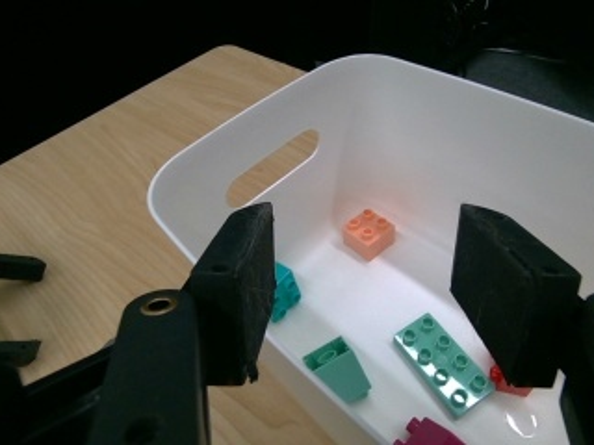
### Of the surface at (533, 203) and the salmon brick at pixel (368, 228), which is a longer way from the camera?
The salmon brick at pixel (368, 228)

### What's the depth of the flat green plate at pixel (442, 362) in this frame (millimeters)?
257 mm

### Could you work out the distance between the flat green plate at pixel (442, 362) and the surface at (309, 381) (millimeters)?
158 mm

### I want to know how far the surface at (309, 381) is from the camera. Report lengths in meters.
0.135 m

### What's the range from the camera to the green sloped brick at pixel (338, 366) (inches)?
10.2 in

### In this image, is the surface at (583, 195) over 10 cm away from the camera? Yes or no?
Yes

